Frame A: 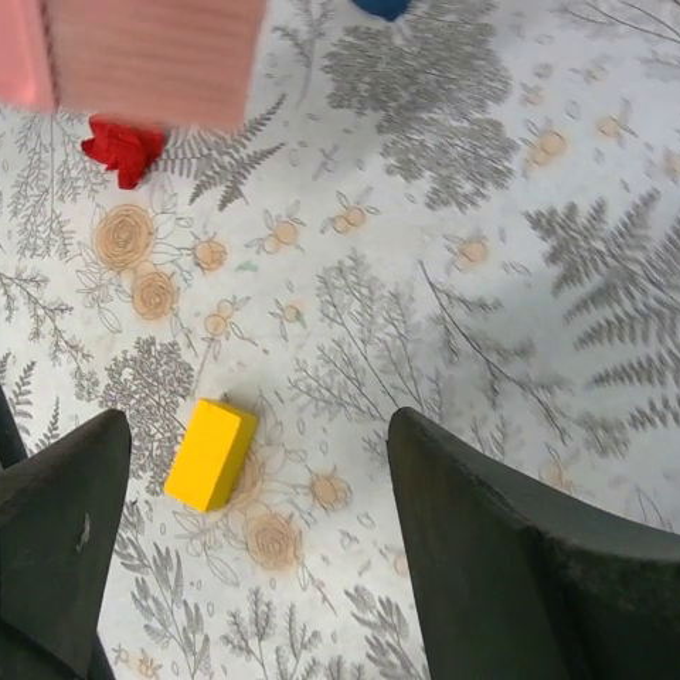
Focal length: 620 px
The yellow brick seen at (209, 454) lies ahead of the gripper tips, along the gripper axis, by 6.8cm.
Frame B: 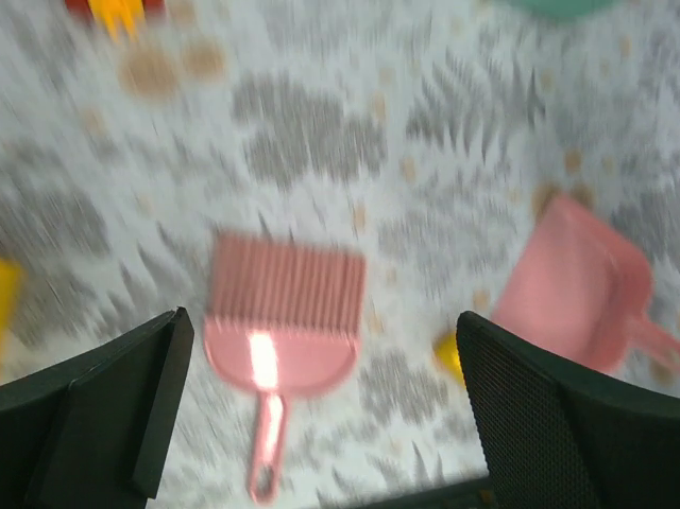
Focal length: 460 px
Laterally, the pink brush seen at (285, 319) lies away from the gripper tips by 3.1cm left.
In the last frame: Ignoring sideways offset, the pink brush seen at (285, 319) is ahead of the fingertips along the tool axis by 10.9cm.
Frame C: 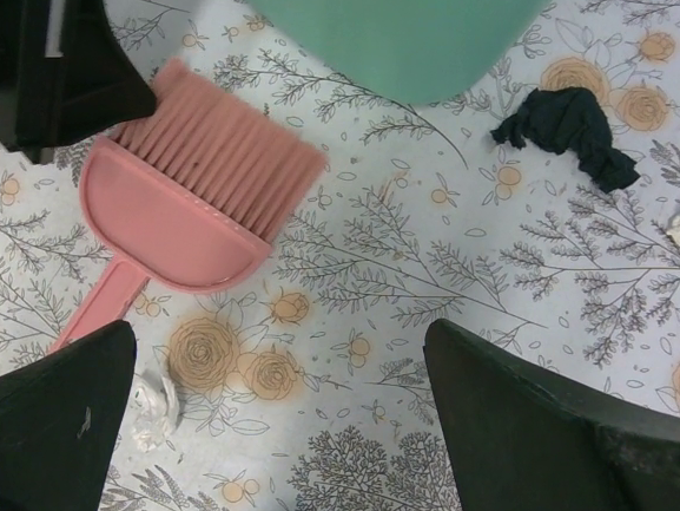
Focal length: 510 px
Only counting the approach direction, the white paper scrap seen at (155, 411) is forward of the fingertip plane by 3.5cm.
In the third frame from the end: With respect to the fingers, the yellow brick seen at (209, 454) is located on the left.
